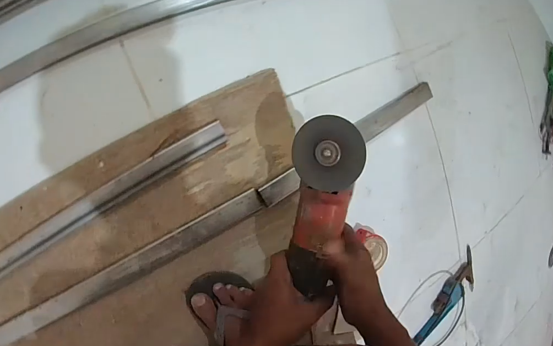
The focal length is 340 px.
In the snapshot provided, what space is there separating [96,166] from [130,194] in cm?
6.6

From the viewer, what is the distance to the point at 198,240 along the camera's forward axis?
490 millimetres

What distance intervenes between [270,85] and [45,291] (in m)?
0.483

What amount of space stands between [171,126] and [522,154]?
3.147ft

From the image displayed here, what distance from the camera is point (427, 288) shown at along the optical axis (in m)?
0.700

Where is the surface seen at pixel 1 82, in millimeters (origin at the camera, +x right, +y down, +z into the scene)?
(-400, -146, 368)

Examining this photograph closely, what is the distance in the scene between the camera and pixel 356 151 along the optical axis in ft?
1.238

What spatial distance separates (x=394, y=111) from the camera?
62.2 centimetres

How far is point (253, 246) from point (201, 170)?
0.149m

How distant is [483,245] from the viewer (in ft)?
2.504

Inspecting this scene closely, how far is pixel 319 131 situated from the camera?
384 mm

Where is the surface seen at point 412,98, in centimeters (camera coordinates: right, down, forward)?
(28.0, -15.3, 64.0)

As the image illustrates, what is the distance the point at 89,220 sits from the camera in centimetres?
42.9

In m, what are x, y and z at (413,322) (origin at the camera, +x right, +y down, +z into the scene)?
(0.334, 0.341, 0.697)

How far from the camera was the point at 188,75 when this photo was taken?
0.486m

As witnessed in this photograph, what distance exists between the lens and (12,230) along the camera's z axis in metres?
0.387

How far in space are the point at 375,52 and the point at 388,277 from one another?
0.443m

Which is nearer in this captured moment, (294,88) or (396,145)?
(294,88)

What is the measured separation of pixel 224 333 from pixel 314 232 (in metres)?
0.221
